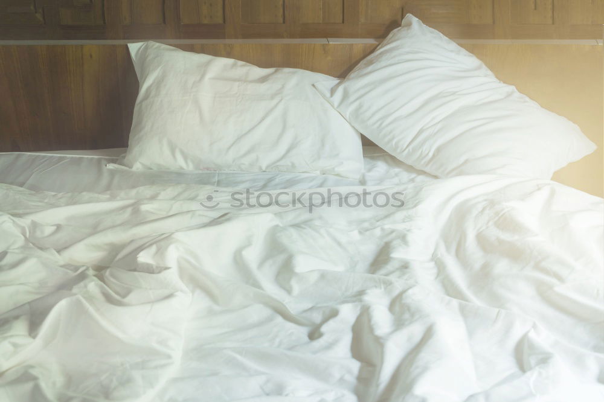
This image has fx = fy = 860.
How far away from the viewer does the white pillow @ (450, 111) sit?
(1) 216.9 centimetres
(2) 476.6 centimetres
1
